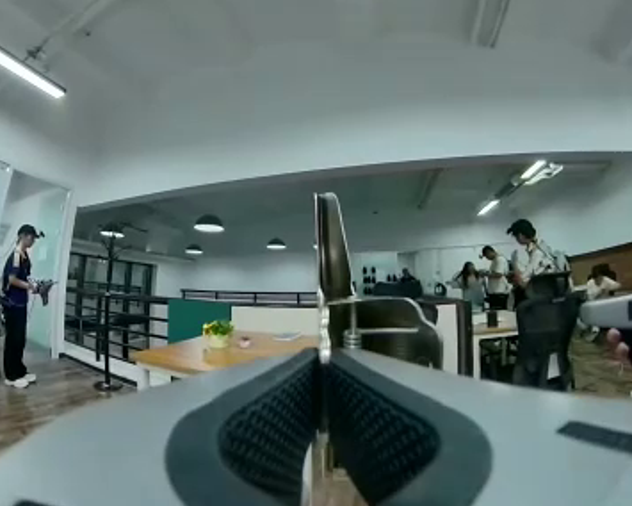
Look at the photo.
depth at the spot at [326, 16] = 2.09 meters
the spot at [125, 157] range from camera = 2.97 meters
the spot at [502, 34] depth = 1.90 meters
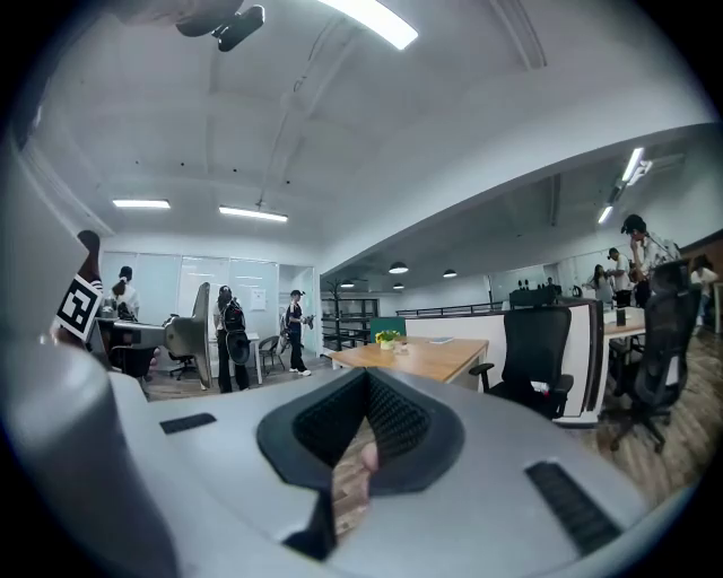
depth at the spot at [318, 299] = 4.24 meters
the spot at [314, 245] range from camera = 4.40 meters
the spot at [393, 228] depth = 2.32 meters
